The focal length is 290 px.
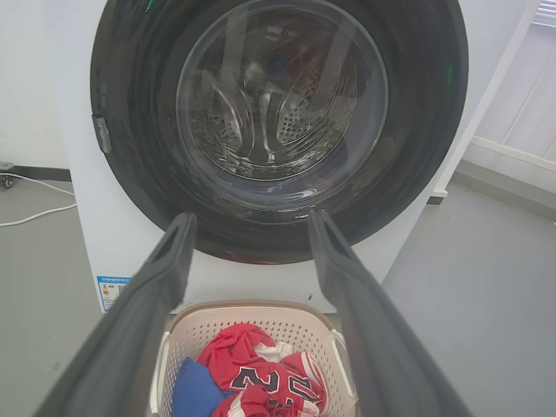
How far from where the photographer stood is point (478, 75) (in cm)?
40.5

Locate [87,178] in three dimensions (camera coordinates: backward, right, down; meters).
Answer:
(-0.404, -0.284, -0.044)

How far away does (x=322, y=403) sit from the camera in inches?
18.49

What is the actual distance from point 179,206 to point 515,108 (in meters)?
1.810

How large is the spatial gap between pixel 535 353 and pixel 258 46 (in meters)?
0.988

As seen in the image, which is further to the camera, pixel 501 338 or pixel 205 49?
pixel 501 338

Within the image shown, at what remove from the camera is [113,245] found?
1.579ft

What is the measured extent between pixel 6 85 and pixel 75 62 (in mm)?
780

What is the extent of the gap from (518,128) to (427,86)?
1577mm

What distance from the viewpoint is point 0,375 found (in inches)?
18.57

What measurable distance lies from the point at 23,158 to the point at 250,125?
0.975 m

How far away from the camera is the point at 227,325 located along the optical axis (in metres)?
0.545

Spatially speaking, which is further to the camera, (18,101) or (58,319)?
(18,101)

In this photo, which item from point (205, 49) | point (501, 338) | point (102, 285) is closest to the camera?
point (205, 49)

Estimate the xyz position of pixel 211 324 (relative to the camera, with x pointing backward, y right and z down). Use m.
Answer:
(-0.529, -0.125, 0.217)

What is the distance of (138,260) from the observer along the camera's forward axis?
1.660ft

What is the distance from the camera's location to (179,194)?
16.66 inches

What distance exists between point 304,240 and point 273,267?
0.383 feet

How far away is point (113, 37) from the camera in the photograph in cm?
29.2

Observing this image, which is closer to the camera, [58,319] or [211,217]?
[211,217]

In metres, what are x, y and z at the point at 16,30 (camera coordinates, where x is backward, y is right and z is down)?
(-0.714, -0.739, -0.503)

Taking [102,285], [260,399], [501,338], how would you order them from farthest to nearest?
[501,338] > [102,285] > [260,399]

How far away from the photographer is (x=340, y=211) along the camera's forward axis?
47.7 centimetres
